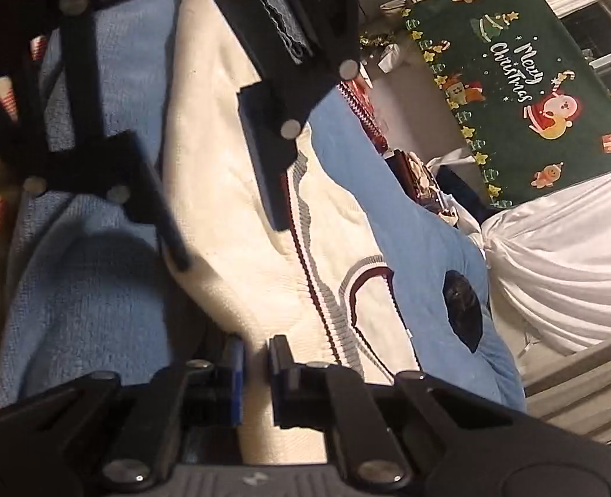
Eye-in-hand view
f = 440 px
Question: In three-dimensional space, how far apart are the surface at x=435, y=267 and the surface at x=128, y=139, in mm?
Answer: 1120mm

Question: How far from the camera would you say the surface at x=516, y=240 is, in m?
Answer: 1.933m

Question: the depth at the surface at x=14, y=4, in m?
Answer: 0.079m

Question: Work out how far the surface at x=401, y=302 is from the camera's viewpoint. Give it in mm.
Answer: 585mm

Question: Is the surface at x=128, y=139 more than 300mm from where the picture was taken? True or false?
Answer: false

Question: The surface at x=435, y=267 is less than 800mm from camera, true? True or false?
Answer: false

